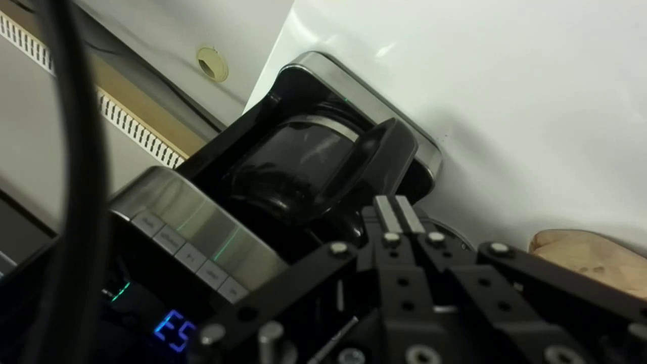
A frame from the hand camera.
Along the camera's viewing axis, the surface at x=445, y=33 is 13.2 inches out.
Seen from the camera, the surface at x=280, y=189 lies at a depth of 12.0 inches.
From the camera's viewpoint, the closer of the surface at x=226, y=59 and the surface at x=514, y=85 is the surface at x=514, y=85.
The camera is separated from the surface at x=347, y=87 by 14.9 inches.
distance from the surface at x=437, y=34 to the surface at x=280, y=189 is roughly 8.0 inches
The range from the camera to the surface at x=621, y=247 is 14.6 inches.
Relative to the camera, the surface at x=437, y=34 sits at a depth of 13.4 inches.
